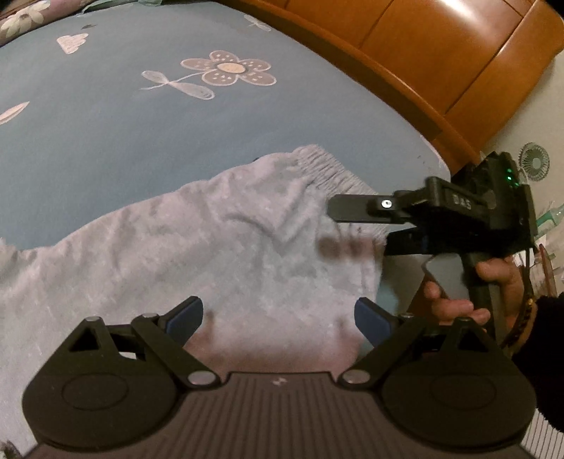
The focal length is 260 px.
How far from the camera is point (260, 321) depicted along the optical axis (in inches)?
8.06

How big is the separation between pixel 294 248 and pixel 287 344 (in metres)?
0.087

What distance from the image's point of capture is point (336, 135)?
15.05 inches

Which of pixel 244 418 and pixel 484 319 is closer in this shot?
pixel 244 418

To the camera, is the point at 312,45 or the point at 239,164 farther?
the point at 312,45

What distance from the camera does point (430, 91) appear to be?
447 mm

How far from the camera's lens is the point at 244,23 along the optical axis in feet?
1.758

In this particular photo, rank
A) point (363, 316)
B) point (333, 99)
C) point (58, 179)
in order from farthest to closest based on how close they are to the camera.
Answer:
point (333, 99) > point (58, 179) > point (363, 316)

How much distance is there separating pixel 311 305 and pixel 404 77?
1.819ft

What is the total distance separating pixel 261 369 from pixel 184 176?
0.192 metres

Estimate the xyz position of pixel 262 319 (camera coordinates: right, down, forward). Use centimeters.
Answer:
(-1.3, 6.3, 20.6)

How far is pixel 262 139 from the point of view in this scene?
314 mm

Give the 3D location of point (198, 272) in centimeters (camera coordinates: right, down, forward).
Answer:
(-6.6, 2.6, 20.7)

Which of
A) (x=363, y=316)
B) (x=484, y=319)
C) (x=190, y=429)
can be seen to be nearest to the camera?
(x=190, y=429)

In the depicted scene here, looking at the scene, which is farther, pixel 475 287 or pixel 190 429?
pixel 475 287

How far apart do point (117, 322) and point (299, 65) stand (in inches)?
22.35

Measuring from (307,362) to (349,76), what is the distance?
24.99 inches

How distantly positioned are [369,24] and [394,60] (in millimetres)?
113

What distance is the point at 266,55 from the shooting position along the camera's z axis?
0.459 meters

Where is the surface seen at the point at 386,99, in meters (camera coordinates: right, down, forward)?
(0.254, -0.334, 0.523)

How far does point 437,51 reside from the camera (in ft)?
1.252

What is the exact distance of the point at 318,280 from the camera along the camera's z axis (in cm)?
23.8

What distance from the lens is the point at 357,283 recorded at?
24.6 cm
